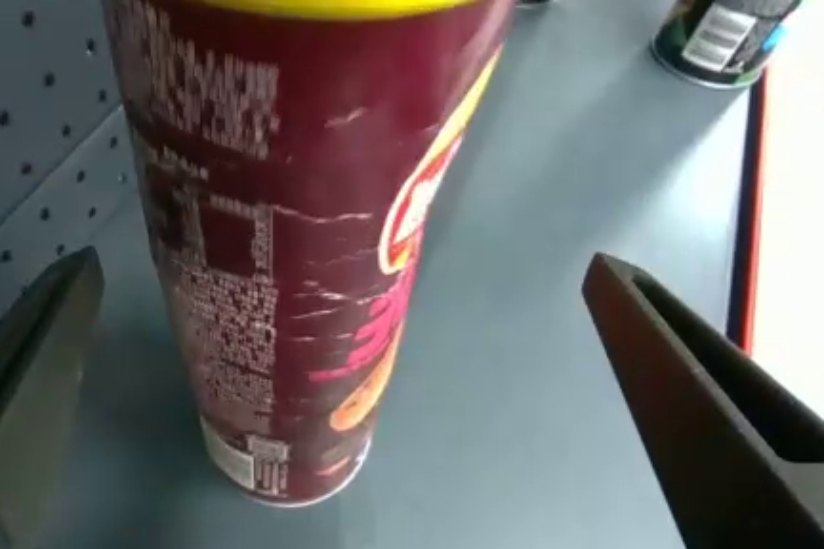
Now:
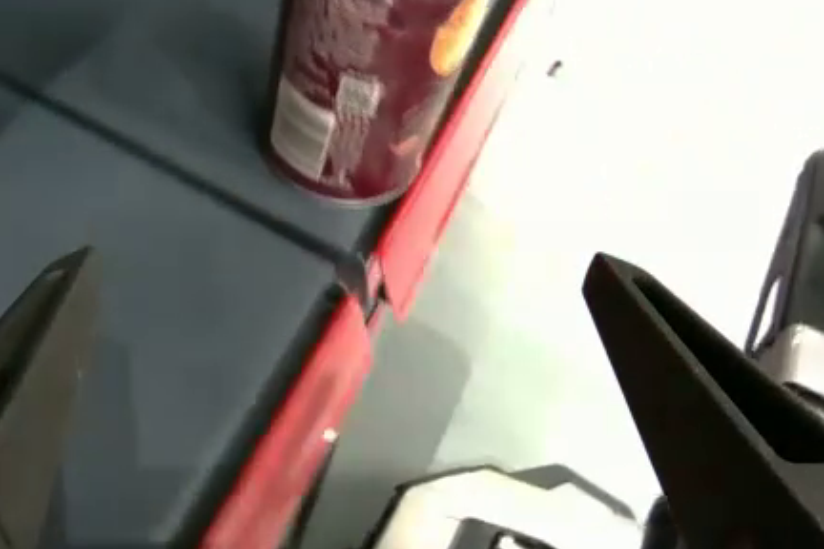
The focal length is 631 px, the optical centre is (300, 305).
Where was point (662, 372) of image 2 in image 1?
on the gripper
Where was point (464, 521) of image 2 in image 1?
out of view
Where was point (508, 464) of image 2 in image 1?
out of view
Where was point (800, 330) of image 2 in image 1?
out of view
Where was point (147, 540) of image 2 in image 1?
out of view
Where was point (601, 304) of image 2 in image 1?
on the gripper
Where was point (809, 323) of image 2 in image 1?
out of view
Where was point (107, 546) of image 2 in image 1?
out of view
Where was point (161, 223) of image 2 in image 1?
out of view
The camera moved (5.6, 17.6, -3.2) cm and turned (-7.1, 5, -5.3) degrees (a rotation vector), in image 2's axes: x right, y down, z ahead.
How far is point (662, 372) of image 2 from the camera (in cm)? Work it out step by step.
In image 1: it moves with the camera, so can't triangulate
Estimated depth ~ 10.2 cm
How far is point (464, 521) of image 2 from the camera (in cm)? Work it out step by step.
In image 1: out of view, so can't triangulate
Estimated depth ~ 90.3 cm
